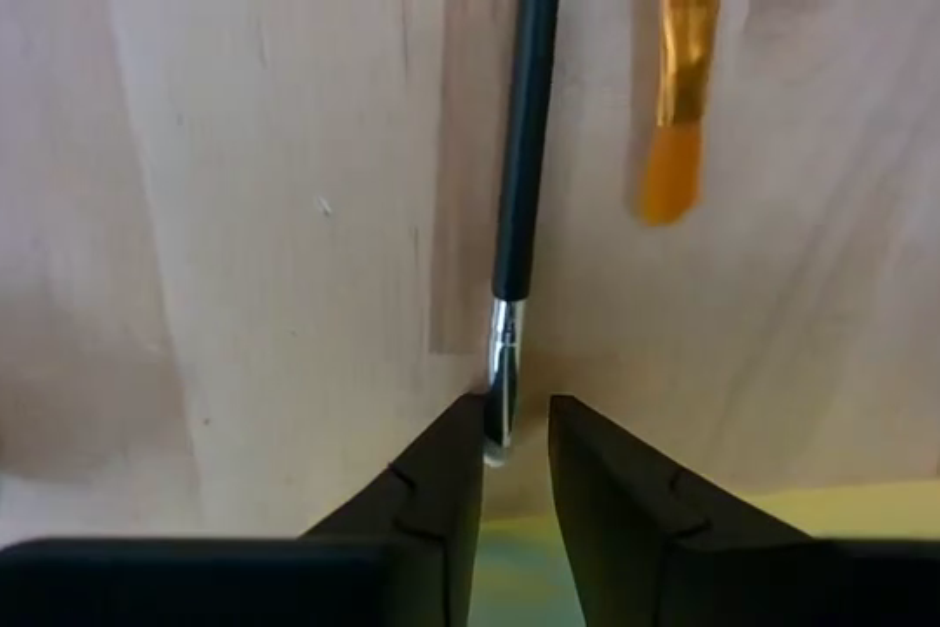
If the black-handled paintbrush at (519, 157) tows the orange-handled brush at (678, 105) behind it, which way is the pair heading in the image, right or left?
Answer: left
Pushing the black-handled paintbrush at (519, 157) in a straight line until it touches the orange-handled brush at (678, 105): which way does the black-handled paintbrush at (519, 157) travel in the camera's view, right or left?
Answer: right
